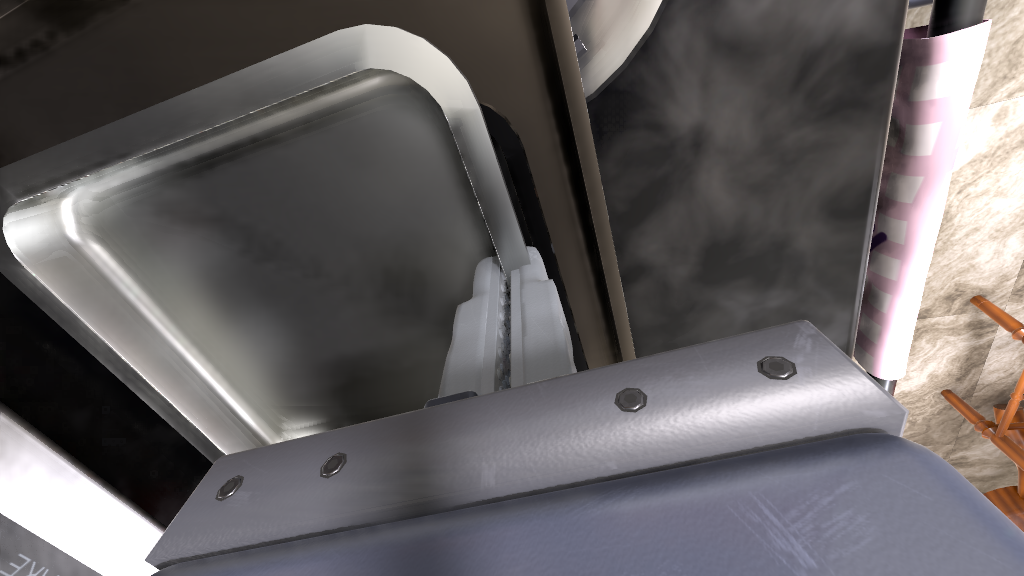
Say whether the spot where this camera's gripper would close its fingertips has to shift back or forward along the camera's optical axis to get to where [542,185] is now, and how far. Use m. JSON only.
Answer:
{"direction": "forward", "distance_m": 0.060}

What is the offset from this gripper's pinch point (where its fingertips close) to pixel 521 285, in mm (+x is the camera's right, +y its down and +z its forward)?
(2, 5, -32)

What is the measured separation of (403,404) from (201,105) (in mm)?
147

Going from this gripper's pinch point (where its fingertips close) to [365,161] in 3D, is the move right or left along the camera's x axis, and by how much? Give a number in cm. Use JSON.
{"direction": "left", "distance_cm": 5.2}

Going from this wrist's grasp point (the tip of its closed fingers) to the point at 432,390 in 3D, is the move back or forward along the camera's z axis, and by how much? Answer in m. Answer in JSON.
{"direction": "forward", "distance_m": 0.041}

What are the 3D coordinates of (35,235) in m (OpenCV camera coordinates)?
(-0.168, -0.018, 0.139)

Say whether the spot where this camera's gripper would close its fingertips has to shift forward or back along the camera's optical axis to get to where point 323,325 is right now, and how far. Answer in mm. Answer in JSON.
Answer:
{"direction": "forward", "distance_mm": 21}

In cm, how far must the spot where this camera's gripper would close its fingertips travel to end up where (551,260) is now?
3.2

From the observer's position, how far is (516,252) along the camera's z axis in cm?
13.3

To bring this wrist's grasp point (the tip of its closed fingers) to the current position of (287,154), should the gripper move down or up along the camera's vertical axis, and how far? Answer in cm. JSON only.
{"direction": "up", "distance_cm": 4.1}

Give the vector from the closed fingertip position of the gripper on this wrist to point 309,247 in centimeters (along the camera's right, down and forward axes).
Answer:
(-8.1, -1.1, 0.1)

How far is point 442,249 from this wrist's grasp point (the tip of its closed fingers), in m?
0.030

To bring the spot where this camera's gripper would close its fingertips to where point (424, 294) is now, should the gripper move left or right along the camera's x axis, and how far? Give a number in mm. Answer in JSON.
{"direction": "left", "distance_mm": 38}

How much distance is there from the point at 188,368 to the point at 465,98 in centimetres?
17.7

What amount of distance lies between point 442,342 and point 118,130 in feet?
0.416

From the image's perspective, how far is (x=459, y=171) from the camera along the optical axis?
142mm

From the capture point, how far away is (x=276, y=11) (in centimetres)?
19.1

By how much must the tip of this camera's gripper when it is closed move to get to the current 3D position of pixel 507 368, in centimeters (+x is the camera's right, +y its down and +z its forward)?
(-0.2, 2.7, -4.9)

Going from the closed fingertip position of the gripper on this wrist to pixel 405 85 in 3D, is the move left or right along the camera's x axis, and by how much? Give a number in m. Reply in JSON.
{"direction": "left", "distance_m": 0.035}

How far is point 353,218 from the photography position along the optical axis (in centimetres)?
15.1
